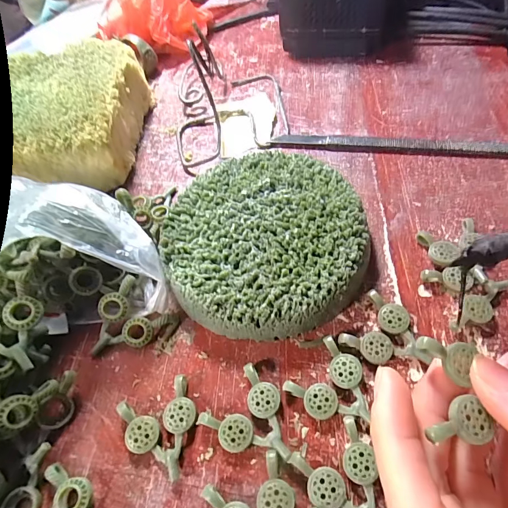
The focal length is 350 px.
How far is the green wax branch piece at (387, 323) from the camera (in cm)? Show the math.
Opposite edges: (337, 340), (443, 351)
Physical size ≈ 4.8 cm
Apparent size = √((443 − 337)² + (351 − 340)²) = 107 px
Distance = focal length × physical size / apparent size = 350 × 4.8 / 107 = 15.7 cm
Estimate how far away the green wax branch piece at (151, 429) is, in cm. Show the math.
Opposite edges: (175, 377), (175, 482)
Physical size ≈ 4.4 cm
Apparent size = 482 − 377 = 105 px
Distance = focal length × physical size / apparent size = 350 × 4.4 / 105 = 14.7 cm
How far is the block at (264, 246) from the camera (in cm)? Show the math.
Opposite edges: (158, 246), (371, 245)
Physical size ≈ 11.0 cm
Apparent size = √((371 − 158)² + (246 − 245)²) = 213 px
Distance = focal length × physical size / apparent size = 350 × 11.0 / 213 = 18.1 cm
